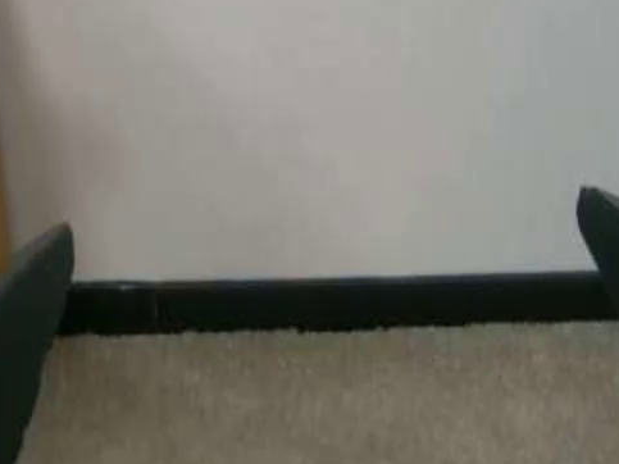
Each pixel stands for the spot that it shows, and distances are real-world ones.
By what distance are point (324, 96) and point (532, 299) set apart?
317 millimetres

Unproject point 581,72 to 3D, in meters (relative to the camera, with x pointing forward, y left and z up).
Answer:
(0.664, -0.288, 0.128)

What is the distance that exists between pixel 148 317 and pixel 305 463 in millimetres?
232

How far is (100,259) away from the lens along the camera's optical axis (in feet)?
2.293

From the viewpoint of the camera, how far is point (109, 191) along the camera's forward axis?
669 millimetres

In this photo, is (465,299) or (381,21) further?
(465,299)

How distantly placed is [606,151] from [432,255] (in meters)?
0.210

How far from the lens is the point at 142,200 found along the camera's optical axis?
0.676m

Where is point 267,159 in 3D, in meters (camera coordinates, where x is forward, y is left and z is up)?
(0.670, 0.047, 0.059)

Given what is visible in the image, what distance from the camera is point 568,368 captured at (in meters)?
0.724

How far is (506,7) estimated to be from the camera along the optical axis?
63.2 centimetres

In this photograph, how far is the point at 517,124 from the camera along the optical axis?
0.680 m

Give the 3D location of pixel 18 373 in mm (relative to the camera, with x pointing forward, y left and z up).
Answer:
(105, 50, -18)

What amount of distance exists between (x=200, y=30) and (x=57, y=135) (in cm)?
17.7

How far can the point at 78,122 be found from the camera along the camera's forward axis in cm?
63.8

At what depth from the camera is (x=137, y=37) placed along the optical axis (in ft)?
2.005

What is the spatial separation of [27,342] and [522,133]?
2.125ft

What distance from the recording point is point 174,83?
0.632 meters
